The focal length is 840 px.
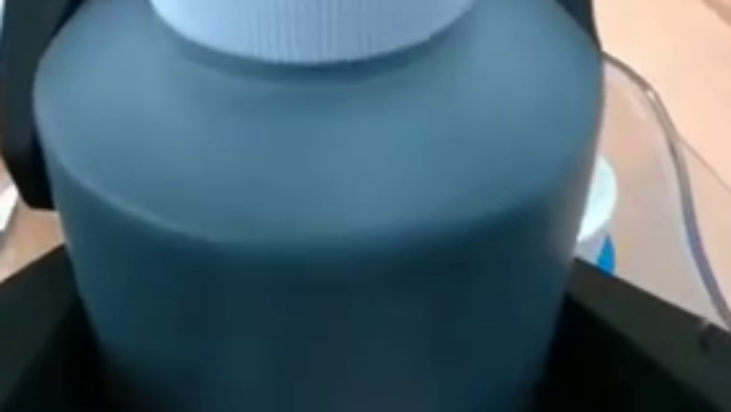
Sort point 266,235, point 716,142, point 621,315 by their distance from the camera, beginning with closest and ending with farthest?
point 266,235 < point 621,315 < point 716,142

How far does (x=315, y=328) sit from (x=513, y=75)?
23 millimetres

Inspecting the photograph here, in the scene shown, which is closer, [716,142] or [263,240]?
[263,240]

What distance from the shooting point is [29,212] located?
0.289 meters

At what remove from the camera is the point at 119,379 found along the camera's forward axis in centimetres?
7.5

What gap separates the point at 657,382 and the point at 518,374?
1.1cm

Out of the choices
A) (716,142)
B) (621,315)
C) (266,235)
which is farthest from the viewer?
(716,142)

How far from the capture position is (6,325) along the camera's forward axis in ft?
0.229

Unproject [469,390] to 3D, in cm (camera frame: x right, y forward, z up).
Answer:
(0.8, 7.1, -1.4)

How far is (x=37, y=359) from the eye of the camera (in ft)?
0.214

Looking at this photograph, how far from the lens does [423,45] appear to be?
61 millimetres

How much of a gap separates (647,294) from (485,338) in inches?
1.09

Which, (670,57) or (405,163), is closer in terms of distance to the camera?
(405,163)

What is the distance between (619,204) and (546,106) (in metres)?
0.226

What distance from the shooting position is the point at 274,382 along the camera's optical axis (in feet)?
0.211

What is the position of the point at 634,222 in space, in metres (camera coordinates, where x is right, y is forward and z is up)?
(0.081, 0.276, -0.004)

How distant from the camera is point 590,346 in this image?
0.082m

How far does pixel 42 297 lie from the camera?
0.076 metres

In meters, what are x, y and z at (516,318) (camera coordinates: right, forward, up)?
(0.011, 0.069, -0.008)

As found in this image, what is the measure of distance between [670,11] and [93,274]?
0.976 ft

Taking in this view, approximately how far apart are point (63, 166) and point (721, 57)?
0.289m

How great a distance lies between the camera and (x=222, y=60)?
0.059 meters

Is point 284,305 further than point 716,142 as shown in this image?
No
